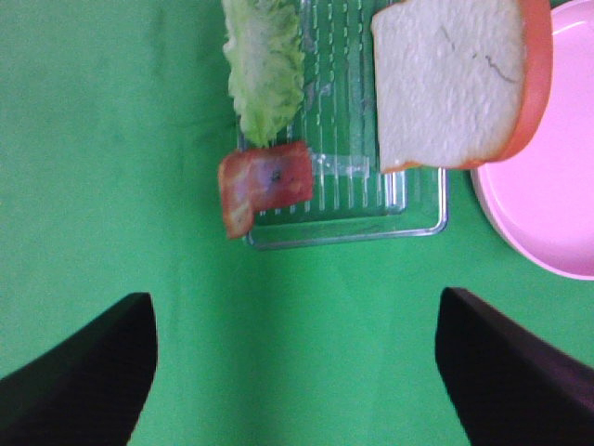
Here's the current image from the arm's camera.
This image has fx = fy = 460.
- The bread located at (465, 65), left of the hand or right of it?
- right
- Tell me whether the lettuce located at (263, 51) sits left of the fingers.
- yes
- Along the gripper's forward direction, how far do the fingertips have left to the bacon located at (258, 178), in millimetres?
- 200 mm
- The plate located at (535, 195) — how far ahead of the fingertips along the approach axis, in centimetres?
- 23.8 cm
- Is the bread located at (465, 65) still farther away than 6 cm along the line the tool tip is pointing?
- yes
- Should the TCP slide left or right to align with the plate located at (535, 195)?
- right
